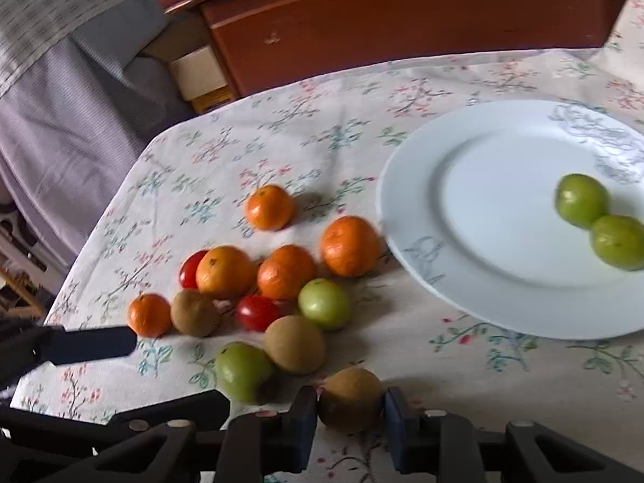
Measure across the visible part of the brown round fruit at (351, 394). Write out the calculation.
True span: about 2.5 cm
Opposite edges: (351, 367), (351, 433)
Span in pixels = 433 - 367 = 66 px
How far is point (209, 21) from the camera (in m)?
0.319
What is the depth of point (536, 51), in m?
0.302
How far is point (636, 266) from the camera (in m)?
0.160
